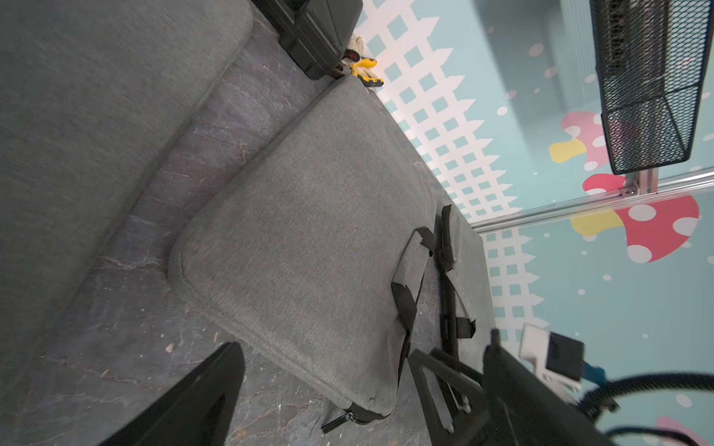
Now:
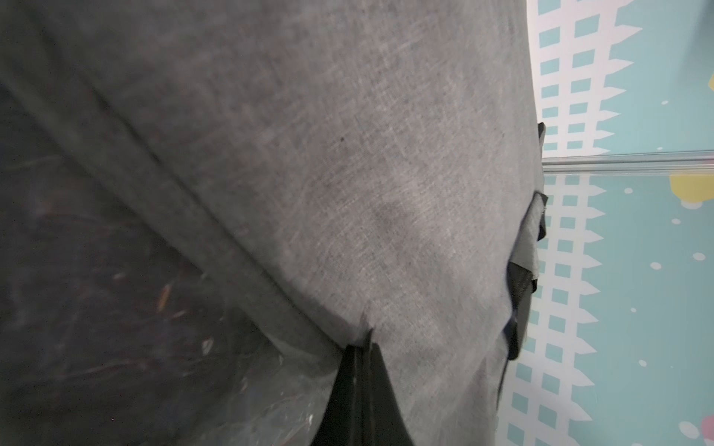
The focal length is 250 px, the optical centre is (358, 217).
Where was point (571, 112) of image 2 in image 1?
[481, 188]
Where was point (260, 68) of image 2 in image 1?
[244, 261]
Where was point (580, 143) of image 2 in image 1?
[500, 206]
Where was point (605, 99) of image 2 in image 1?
[498, 177]
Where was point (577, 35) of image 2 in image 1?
[458, 146]
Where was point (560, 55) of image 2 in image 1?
[454, 158]
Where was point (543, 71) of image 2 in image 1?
[449, 168]
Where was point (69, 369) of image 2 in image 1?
[191, 360]
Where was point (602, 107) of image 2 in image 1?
[499, 182]
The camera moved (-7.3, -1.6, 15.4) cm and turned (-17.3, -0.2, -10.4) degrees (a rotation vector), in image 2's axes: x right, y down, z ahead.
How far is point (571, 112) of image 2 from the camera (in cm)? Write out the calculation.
Match in image 1: (481, 188)
Lens distortion: small
Without the rotation = (481, 188) rotated by (17.3, 0.2, 10.4) degrees = (501, 132)
Parallax in x = 501 - 571 = -70 px
Pixels from centre = 501 - 358 = 143 px
Depth = (focal length * move right - pixels from centre * move ahead) / parallax = (250 * (-7.3) - 143 * 15.4) / (-70) = (-1825 - 2202.2) / (-70) = -4027.2 / (-70) = 57.5 cm
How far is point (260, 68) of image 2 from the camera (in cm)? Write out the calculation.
Match in image 1: (244, 261)
Lens distortion: small, but non-square pixels can throw off triangulation
Depth by eye ≈ 5.5 cm
